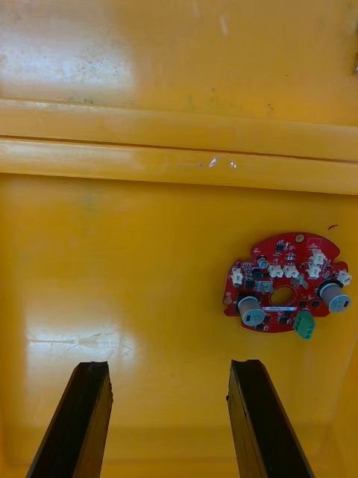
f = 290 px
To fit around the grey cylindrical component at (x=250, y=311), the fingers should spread 1.5 centimeters.
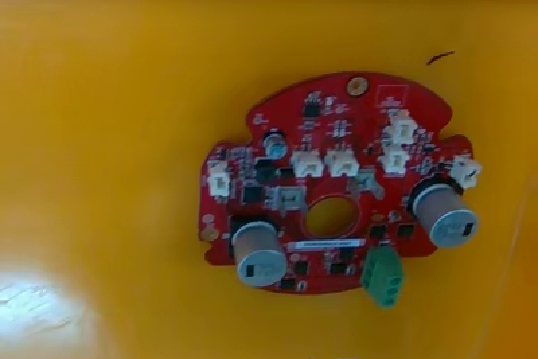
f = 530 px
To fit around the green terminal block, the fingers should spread 1.4 centimeters.
